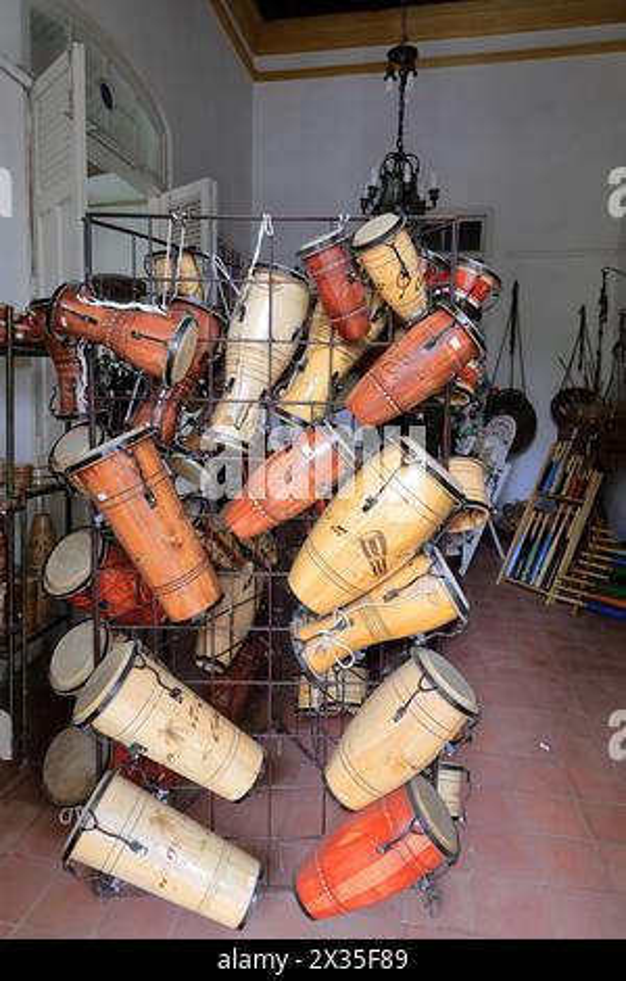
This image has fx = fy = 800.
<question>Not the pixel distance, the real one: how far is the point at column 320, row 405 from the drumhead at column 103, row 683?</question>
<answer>Around 930 millimetres.</answer>
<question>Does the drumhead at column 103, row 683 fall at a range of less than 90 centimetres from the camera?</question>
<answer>No.</answer>
